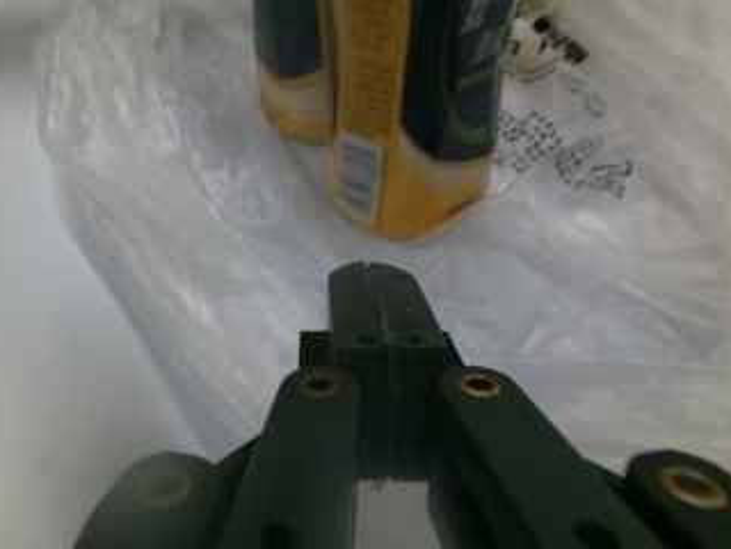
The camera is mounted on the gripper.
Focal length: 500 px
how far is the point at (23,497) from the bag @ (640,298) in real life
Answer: approx 19.8 centimetres
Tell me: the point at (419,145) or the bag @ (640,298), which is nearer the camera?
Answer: Pretty sure it's the point at (419,145).
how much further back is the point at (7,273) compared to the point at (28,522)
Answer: My estimate is 5.0 centimetres.
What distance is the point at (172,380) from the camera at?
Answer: Its depth is about 15.2 centimetres.
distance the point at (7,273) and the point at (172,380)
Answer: About 8.6 centimetres apart.
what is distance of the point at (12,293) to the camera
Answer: Looks like 17.1 centimetres.
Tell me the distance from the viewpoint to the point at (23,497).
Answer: Around 13.0 centimetres.
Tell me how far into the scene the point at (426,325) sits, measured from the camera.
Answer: Maybe 8.6 centimetres.
